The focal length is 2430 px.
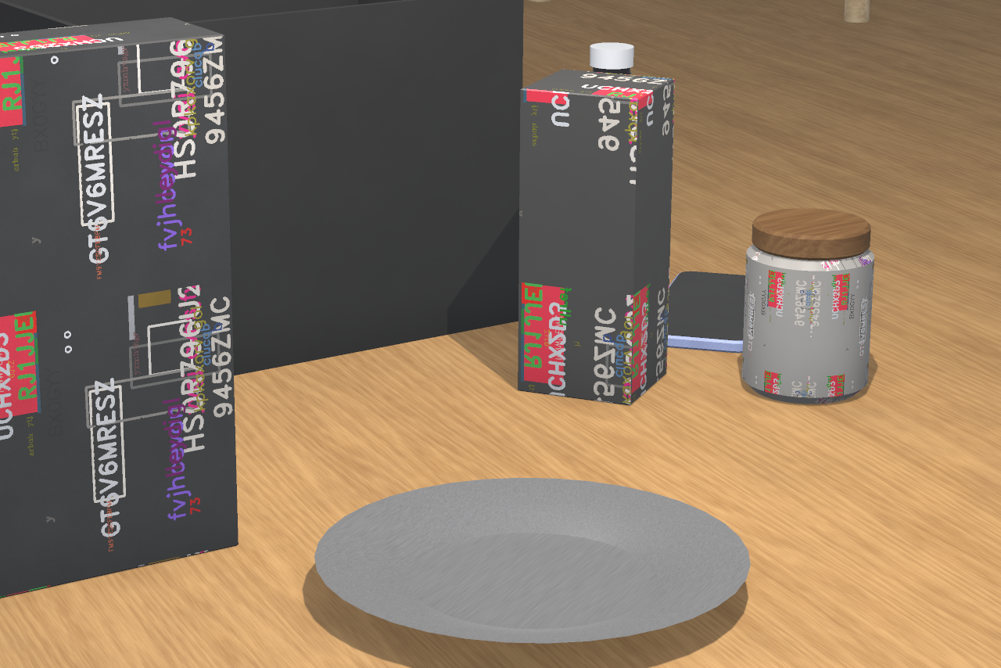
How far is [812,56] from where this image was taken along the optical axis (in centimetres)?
253.5

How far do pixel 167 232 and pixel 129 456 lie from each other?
112 mm

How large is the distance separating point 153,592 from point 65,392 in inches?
4.17

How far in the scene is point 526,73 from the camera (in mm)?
2435

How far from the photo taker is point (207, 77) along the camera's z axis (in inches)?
45.39

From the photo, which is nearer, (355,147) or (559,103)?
(559,103)

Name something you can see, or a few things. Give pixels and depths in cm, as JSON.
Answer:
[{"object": "plate", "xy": [532, 560], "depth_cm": 120.2}]

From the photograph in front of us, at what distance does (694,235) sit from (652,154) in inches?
15.97

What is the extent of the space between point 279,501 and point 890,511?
0.323 m

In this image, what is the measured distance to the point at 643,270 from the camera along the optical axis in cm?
143.5

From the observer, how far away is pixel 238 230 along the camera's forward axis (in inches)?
57.90

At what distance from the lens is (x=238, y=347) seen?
1491 mm

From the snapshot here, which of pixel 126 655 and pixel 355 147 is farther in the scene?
pixel 355 147

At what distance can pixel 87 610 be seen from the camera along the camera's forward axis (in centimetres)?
114.9

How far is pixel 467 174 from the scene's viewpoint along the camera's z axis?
1.557 meters

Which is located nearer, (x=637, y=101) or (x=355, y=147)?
(x=637, y=101)

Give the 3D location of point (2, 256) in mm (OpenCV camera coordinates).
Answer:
(-229, -36, 1118)

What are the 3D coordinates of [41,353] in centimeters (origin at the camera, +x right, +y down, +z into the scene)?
(-21.5, 0.9, 114.1)
